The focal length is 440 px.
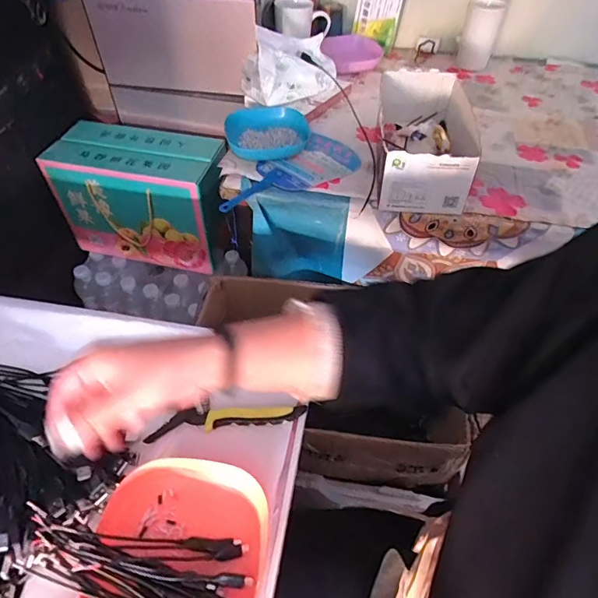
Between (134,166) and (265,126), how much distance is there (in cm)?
27.1

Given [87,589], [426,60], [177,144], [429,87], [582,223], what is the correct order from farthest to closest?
[426,60]
[177,144]
[429,87]
[582,223]
[87,589]

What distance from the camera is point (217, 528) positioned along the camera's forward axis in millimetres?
383

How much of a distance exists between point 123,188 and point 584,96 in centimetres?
91.1

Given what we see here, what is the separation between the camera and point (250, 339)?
0.34 metres

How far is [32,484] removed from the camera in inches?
15.31

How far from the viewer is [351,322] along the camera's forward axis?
1.174 ft

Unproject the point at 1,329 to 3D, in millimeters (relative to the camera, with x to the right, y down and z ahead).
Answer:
(-355, 37, 520)

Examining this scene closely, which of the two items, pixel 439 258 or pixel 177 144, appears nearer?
pixel 439 258

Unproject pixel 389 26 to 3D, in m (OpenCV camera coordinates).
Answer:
(0.188, -0.565, 0.905)

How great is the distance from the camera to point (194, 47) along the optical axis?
0.76m

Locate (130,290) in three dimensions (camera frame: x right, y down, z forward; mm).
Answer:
(-363, -18, 940)

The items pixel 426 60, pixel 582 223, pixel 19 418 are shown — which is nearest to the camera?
pixel 19 418

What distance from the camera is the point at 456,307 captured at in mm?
340

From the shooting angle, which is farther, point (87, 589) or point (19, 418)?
point (19, 418)

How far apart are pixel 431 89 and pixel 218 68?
0.38 metres

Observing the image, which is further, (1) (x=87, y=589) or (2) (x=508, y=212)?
(2) (x=508, y=212)

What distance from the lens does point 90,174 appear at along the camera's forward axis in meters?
0.82

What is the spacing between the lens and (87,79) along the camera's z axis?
93.0 cm

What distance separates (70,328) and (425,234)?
506 millimetres

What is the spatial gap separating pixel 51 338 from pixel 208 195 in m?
0.43

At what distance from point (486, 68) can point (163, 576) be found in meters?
1.08

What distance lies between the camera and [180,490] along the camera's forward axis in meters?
0.40
